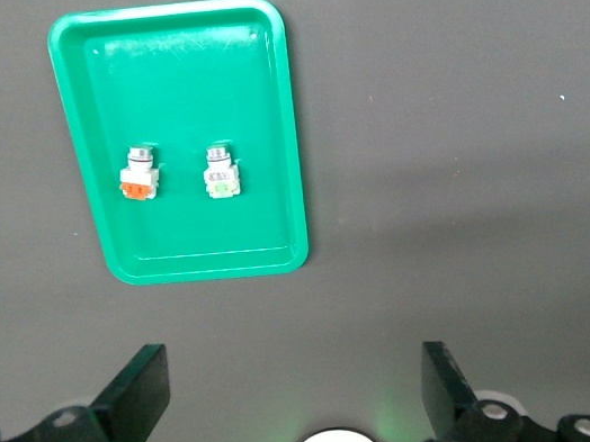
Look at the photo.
The tool-frame vertical offset from the gripper line to the green tray located at [175, 68] comes out to 19.6 centimeters up.
With the gripper as reference, the green tray located at [175, 68] sits to the left.
